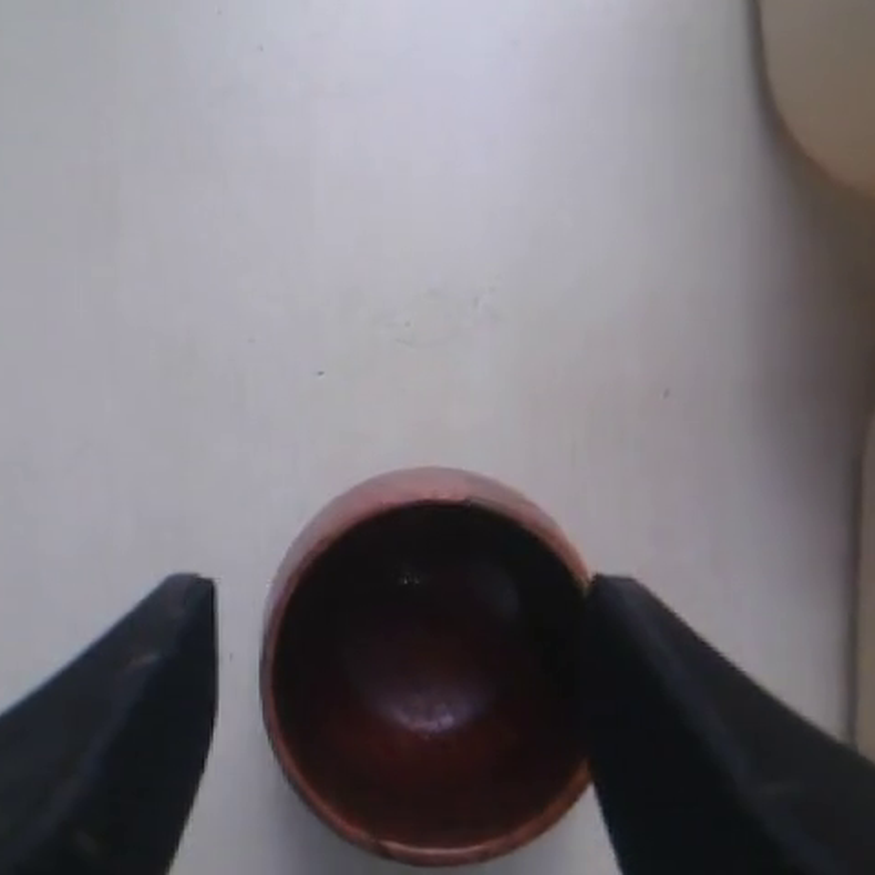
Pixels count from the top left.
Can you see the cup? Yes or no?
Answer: yes
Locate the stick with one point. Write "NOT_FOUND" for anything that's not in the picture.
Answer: NOT_FOUND
